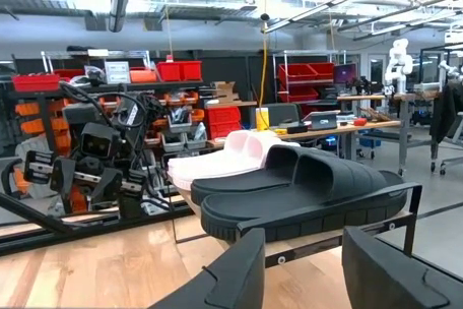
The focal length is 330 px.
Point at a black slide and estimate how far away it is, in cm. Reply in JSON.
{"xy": [340, 193], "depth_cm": 28.5}
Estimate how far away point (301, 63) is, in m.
5.17
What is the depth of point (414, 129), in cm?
432.3
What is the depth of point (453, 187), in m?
3.38
